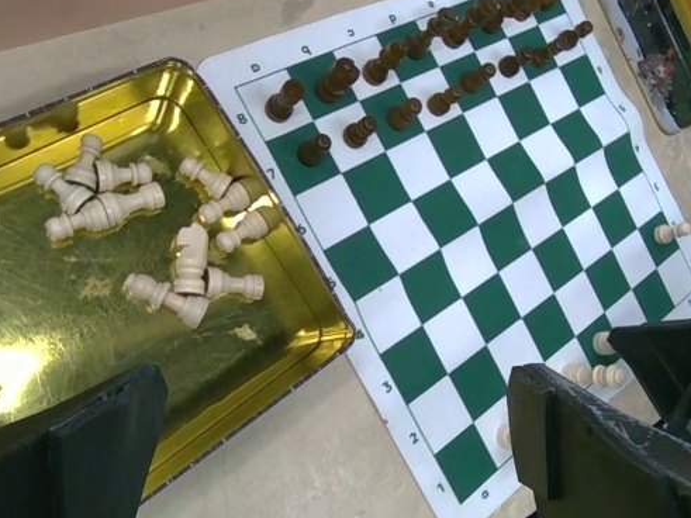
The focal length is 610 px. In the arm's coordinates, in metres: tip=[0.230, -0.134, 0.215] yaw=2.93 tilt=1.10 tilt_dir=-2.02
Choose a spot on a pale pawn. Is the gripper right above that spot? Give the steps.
Pale pawn: at (214, 179)
Spot straight below the gripper: (199, 394)
Offset right in the picture ≈ -0.003 m
Offset up in the picture ≈ 0.114 m
Picture right, in the arm's axes = (cos(yaw), sin(yaw)) = (cos(2.93), sin(2.93)) = (-0.978, 0.210)
Picture up, in the arm's axes = (-sin(yaw), cos(yaw)) = (-0.210, -0.978)
Move = offset right · picture right + offset up · picture up = -0.003 · (-0.978, 0.210) + 0.114 · (-0.210, -0.978) = (-0.021, -0.112) m
Goal = tip + move = (0.230, -0.134) + (-0.021, -0.112) = (0.209, -0.246) m
Length of the move = √((-0.021)² + (-0.112)²) = 0.114 m
Lined up (within 0.02 m)? 0.114 ≥ 0.02, so no
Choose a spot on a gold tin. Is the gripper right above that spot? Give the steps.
Gold tin: at (7, 320)
Spot straight below the gripper: (199, 394)
Offset right in the picture ≈ -0.093 m
Offset up in the picture ≈ 0.032 m
Picture right, in the arm's axes = (cos(yaw), sin(yaw)) = (cos(2.93), sin(2.93)) = (-0.978, 0.210)
Picture up, in the arm's axes = (-sin(yaw), cos(yaw)) = (-0.210, -0.978)
Move = offset right · picture right + offset up · picture up = -0.093 · (-0.978, 0.210) + 0.032 · (-0.210, -0.978) = (0.084, -0.051) m
Goal = tip + move = (0.230, -0.134) + (0.084, -0.051) = (0.314, -0.185) m
Length of the move = √(0.084² + (-0.051)²) = 0.098 m
Lined up (within 0.02 m)? 0.098 ≥ 0.02, so no
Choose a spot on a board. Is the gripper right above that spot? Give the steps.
Board: at (476, 221)
Spot straight below the gripper: (199, 394)
Offset right in the picture ≈ 0.179 m
Offset up in the picture ≈ 0.120 m
Picture right, in the arm's axes = (cos(yaw), sin(yaw)) = (cos(2.93), sin(2.93)) = (-0.978, 0.210)
Picture up, in the arm's axes = (-sin(yaw), cos(yaw)) = (-0.210, -0.978)
Move = offset right · picture right + offset up · picture up = 0.179 · (-0.978, 0.210) + 0.120 · (-0.210, -0.978) = (-0.200, -0.080) m
Goal = tip + move = (0.230, -0.134) + (-0.200, -0.080) = (0.030, -0.214) m
Length of the move = √((-0.200)² + (-0.080)²) = 0.215 m
Lined up (within 0.02 m)? 0.215 ≥ 0.02, so no
